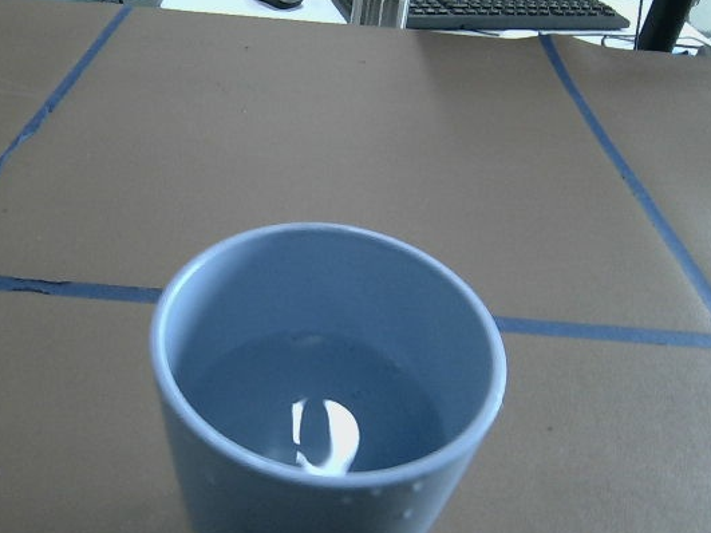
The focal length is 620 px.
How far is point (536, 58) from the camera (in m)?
0.569
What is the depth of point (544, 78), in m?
0.535
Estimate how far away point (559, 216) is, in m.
0.373
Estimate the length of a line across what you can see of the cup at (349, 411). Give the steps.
Physical size ~ 7.3 cm
Opposite edges: (170, 448), (504, 381)
Size in the image = sqrt((504 - 170)**2 + (448 - 381)**2) = 341 px
